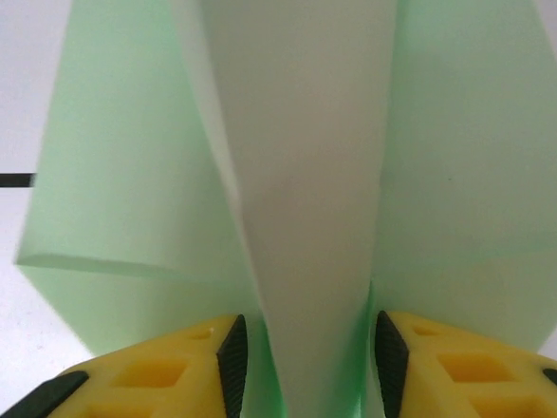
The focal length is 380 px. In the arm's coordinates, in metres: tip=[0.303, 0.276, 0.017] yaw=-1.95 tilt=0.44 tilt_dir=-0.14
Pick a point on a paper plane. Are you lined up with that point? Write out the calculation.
Paper plane: pixel (474, 152)
Spot straight below the gripper: (314, 323)
Offset right in the image ≈ 0.042 m
Offset up in the image ≈ 0.044 m
Image right, in the arm's axes = (cos(yaw), sin(yaw)) = (cos(-1.95), sin(-1.95)) = (-0.370, -0.929)
Image up, in the arm's axes = (-sin(yaw), cos(yaw)) = (0.929, -0.370)
Move = offset right × image right + offset up × image up = 0.042 × (-0.370, -0.929) + 0.044 × (0.929, -0.370) = (0.025, -0.055) m
New position = tip + move = (0.303, 0.276) + (0.025, -0.055) = (0.328, 0.221) m
Distance to move = √(0.025² + (-0.055)²) = 0.060 m
Lined up (within 0.02 m)? 0.060 ≥ 0.02, so no
